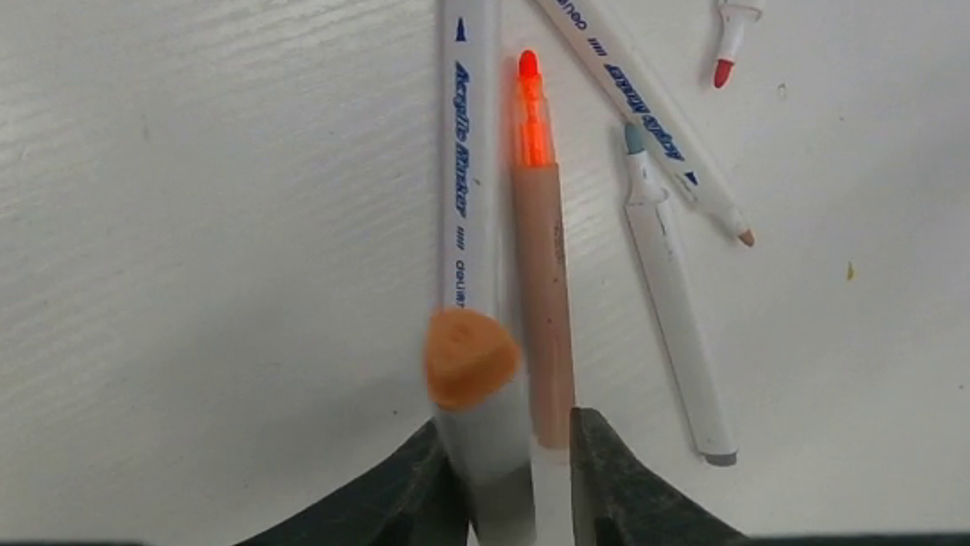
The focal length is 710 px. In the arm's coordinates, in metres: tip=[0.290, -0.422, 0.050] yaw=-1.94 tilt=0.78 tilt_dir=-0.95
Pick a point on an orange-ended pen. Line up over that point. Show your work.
Orange-ended pen: pixel (536, 167)
Spot straight below the gripper: (457, 372)
Gap right in the image ≈ 0.018 m
Gap up in the image ≈ 0.051 m
Image right, in the arm's axes = (cos(yaw), sin(yaw)) = (cos(-1.94), sin(-1.94)) = (-0.361, -0.933)
Image up, in the arm's axes = (-sin(yaw), cos(yaw)) = (0.933, -0.361)
Move = gap right * image right + gap up * image up = 0.018 * (-0.361, -0.933) + 0.051 * (0.933, -0.361) = (0.041, -0.035) m
New position = tip + move = (0.290, -0.422) + (0.041, -0.035) = (0.331, -0.457) m
Length of the move = sqrt(0.041^2 + (-0.035)^2) = 0.054 m
Lined up before moving (within 0.02 m)? 0.054 >= 0.02, so no
